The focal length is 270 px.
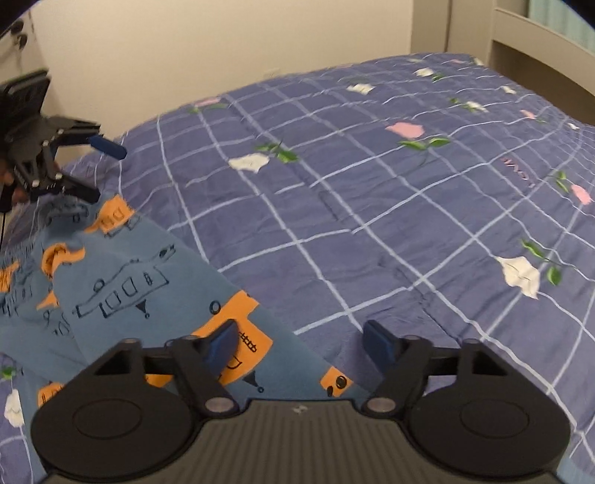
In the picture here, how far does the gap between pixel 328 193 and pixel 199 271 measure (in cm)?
13.1

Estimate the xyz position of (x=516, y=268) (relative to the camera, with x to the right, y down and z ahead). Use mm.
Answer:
(183, 8, 183)

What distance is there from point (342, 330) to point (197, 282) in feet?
0.35

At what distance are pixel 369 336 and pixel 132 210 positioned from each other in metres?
0.26

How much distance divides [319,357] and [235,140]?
11.01 inches

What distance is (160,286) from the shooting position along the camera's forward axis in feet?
0.59

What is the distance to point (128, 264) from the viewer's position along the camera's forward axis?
0.19 meters

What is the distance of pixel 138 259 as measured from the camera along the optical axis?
202mm

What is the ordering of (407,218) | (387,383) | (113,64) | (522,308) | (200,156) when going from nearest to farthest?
(387,383) < (522,308) < (407,218) < (200,156) < (113,64)

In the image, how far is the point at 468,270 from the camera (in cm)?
18.9

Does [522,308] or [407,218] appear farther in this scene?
[407,218]

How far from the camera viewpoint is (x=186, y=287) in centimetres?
18.5

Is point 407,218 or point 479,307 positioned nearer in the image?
point 479,307

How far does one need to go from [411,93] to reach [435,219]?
328 mm

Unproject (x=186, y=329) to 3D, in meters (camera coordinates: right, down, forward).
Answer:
(-0.074, 0.046, 0.165)

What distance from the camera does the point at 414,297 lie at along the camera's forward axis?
181 millimetres

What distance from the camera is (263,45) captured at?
99.3 cm

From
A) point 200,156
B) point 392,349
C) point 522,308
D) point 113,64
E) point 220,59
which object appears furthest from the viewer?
point 220,59

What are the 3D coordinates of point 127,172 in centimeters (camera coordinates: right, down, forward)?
(-23.4, -11.6, 30.5)

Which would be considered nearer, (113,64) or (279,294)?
(279,294)

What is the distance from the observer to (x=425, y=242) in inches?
8.19

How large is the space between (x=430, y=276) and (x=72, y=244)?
32.4 centimetres

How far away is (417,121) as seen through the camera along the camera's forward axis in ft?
1.08
